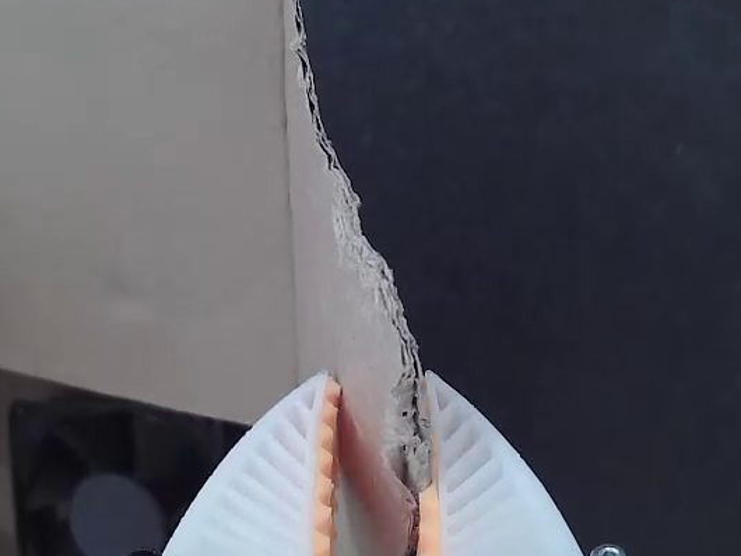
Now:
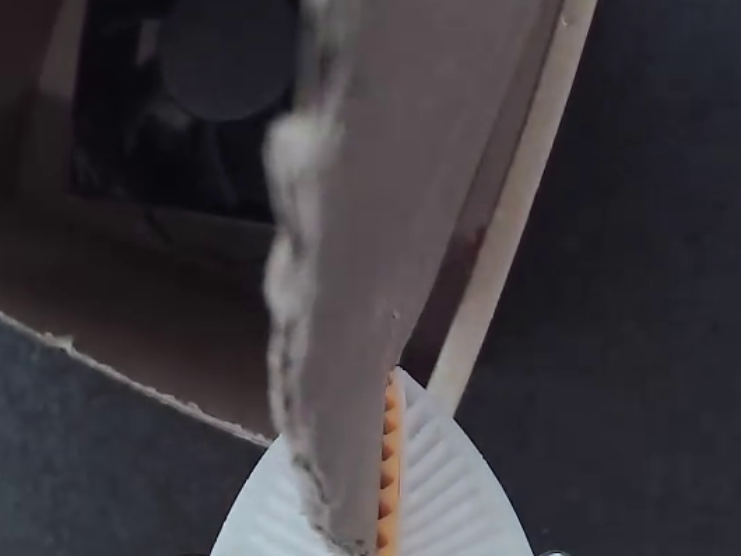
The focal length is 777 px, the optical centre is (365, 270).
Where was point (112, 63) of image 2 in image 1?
[40, 526]
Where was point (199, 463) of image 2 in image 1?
out of view
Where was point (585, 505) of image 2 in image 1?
out of view
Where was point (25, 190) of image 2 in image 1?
out of view
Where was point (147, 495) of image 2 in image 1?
out of view
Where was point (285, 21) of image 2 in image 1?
[151, 509]
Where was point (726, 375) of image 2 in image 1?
out of view
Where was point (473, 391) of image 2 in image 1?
out of view
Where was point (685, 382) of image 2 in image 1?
out of view
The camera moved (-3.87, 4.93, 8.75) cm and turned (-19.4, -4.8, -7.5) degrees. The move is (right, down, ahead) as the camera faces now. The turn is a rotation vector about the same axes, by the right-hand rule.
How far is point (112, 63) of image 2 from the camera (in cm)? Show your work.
Match in image 1: (40, 526)
Lens distortion: too large to triangulate
Depth ≈ 20.0 cm
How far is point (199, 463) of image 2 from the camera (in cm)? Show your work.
Match in image 1: out of view, so can't triangulate
Depth ≈ 24.9 cm
